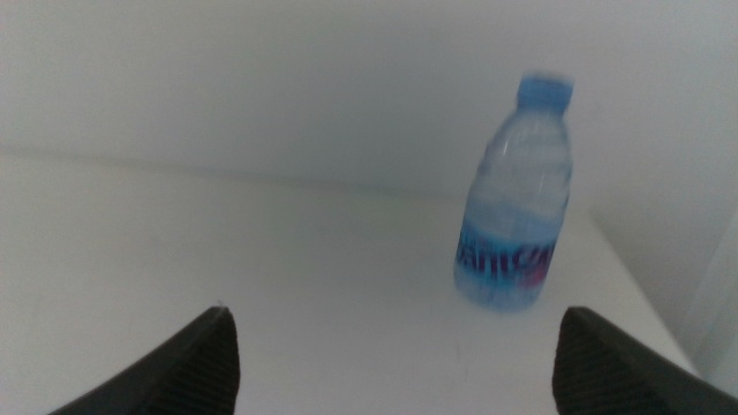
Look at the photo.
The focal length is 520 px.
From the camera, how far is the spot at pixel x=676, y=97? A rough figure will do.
About 19 inches.
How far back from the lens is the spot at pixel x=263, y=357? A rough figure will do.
About 12 inches.
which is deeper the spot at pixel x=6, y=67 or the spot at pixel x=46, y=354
The spot at pixel x=6, y=67.
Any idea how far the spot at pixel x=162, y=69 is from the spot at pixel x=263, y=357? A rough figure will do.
About 12 inches.
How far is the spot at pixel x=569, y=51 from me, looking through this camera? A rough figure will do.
About 18 inches.
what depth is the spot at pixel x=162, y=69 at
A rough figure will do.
About 20 inches.
